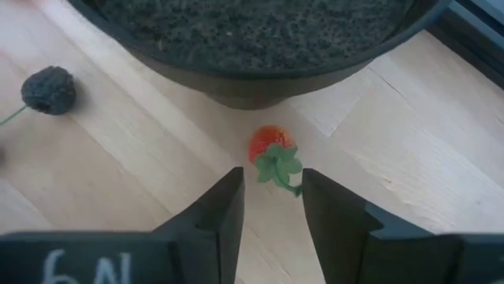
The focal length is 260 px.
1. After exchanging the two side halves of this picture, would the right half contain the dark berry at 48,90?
Yes.
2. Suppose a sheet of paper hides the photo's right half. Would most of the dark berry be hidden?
No.
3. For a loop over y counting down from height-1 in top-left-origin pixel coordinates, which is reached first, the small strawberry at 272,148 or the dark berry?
The small strawberry.
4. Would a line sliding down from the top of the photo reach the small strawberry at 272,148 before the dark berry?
No.
